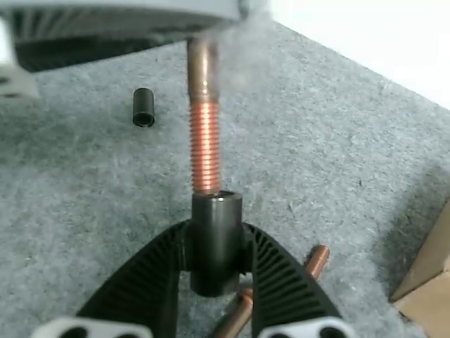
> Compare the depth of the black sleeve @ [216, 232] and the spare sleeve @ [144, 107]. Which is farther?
I think the spare sleeve.
